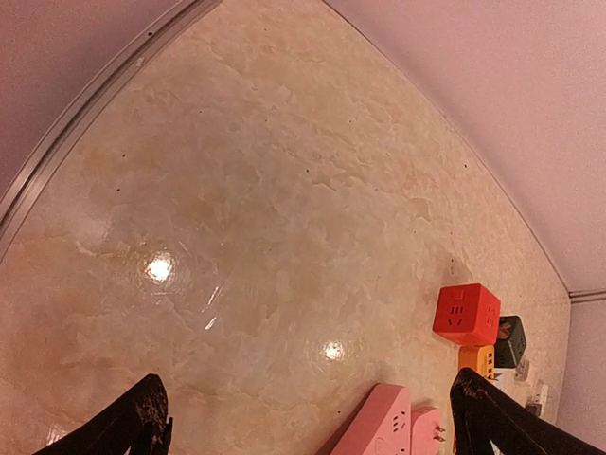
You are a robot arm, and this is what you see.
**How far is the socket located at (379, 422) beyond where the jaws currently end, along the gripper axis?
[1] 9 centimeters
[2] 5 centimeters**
[1] 9 centimeters

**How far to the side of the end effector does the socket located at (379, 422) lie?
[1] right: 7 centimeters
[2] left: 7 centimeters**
[1] right: 7 centimeters

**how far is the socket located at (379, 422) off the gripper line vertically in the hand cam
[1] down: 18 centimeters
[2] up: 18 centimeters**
[1] down: 18 centimeters

